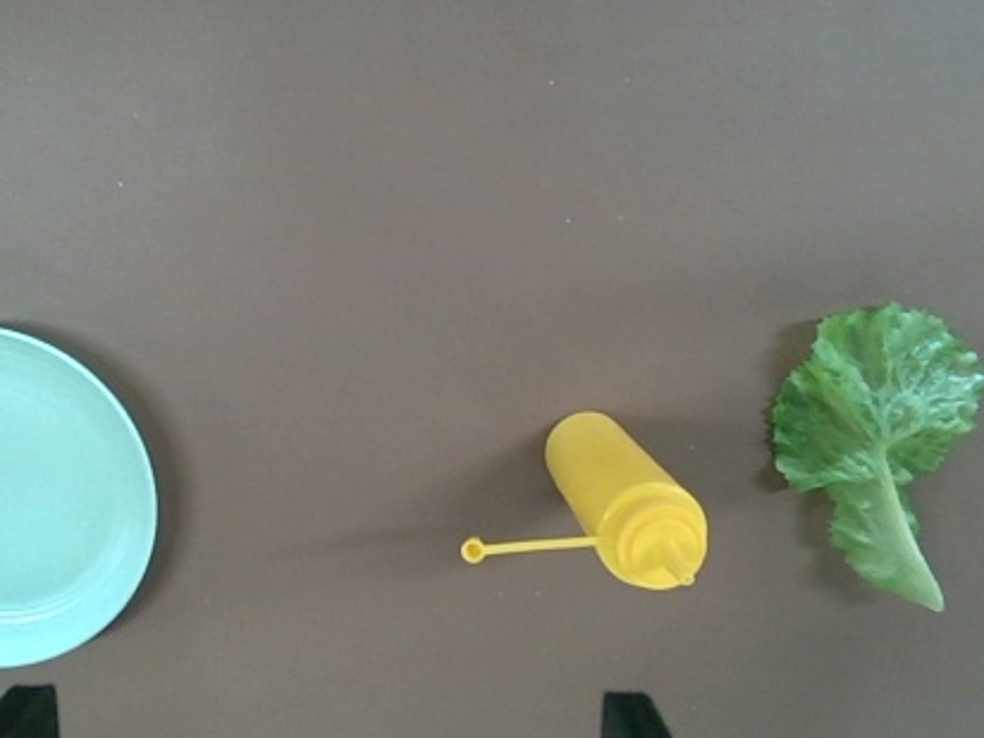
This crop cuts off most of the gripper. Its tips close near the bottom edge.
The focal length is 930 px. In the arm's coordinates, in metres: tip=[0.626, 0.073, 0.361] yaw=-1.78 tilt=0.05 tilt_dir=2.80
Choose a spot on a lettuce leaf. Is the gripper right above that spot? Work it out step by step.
Lettuce leaf: at (875, 409)
Where the gripper would land: (377, 379)
Error right in the picture ≈ 0.275 m
Error up in the picture ≈ -0.018 m
Picture right, in the arm's axes = (cos(yaw), sin(yaw)) = (cos(-1.78), sin(-1.78)) = (-0.208, -0.978)
Picture up, in the arm's axes = (-sin(yaw), cos(yaw)) = (0.978, -0.208)
Move = error right * picture right + error up * picture up = 0.275 * (-0.208, -0.978) + (-0.018) * (0.978, -0.208) = (-0.075, -0.265) m
Target = tip + move = (0.626, 0.073) + (-0.075, -0.265) = (0.551, -0.192) m
Length of the move = sqrt((-0.075)^2 + (-0.265)^2) = 0.275 m
Lined up (within 0.02 m)? 0.275 >= 0.02, so no
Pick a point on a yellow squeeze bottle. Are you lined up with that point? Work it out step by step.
Yellow squeeze bottle: at (646, 526)
Where the gripper would land: (377, 379)
Error right in the picture ≈ 0.114 m
Error up in the picture ≈ -0.040 m
Picture right, in the arm's axes = (cos(yaw), sin(yaw)) = (cos(-1.78), sin(-1.78)) = (-0.208, -0.978)
Picture up, in the arm's axes = (-sin(yaw), cos(yaw)) = (0.978, -0.208)
Move = error right * picture right + error up * picture up = 0.114 * (-0.208, -0.978) + (-0.040) * (0.978, -0.208) = (-0.063, -0.103) m
Target = tip + move = (0.626, 0.073) + (-0.063, -0.103) = (0.563, -0.030) m
Length of the move = sqrt((-0.063)^2 + (-0.103)^2) = 0.121 m
Lined up (within 0.02 m)? 0.121 >= 0.02, so no
